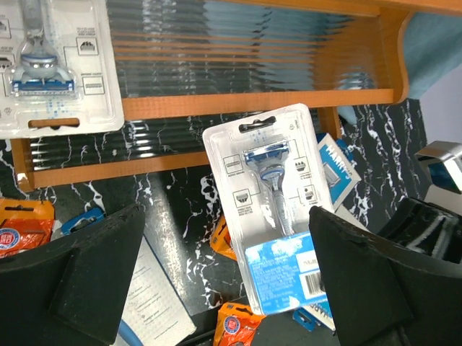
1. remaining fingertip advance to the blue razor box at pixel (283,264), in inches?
0.9
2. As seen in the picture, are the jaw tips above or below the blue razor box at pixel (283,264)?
above
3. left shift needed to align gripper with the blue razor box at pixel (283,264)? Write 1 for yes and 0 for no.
0
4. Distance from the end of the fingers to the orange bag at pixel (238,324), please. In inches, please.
13.3
